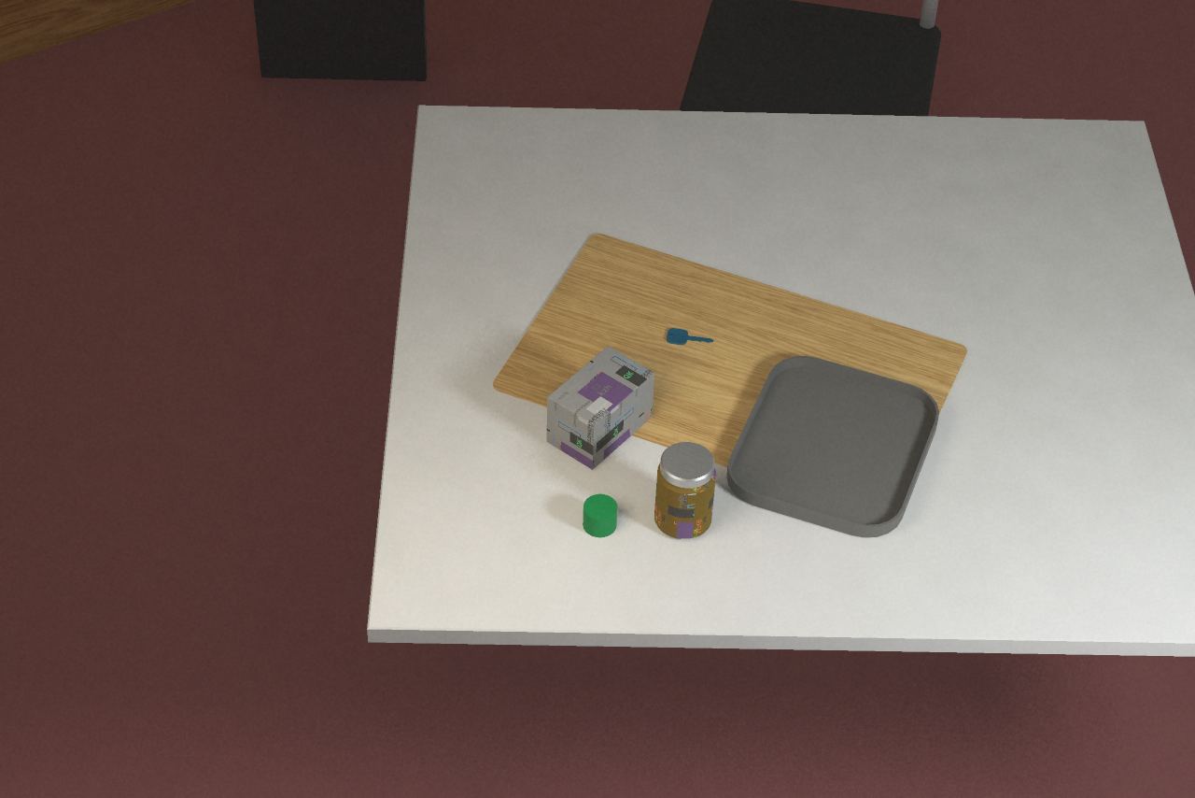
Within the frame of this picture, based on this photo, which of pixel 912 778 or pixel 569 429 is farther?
pixel 912 778

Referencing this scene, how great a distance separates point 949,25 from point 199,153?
170.3 centimetres

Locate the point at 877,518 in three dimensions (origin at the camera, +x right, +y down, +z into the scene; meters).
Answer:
(0.329, 0.140, 2.507)

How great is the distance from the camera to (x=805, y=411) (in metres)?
2.63

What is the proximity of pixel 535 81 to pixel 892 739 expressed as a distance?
182.5 cm

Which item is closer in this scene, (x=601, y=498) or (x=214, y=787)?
(x=601, y=498)

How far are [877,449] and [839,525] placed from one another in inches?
5.58

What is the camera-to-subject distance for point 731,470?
2.53 m

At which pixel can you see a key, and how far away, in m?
(682, 336), 2.715 m

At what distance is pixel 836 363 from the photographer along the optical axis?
266.5 cm

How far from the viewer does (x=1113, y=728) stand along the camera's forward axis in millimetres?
3455

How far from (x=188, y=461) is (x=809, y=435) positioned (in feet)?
5.15

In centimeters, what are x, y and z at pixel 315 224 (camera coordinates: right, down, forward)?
(-56.7, -34.9, 427.3)

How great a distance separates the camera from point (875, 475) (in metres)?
2.56

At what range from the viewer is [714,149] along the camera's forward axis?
2991mm

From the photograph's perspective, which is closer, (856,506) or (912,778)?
(856,506)

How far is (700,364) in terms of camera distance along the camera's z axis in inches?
105.68

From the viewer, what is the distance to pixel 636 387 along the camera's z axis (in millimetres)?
2542

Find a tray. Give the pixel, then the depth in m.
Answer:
(834, 446), 2.587 m
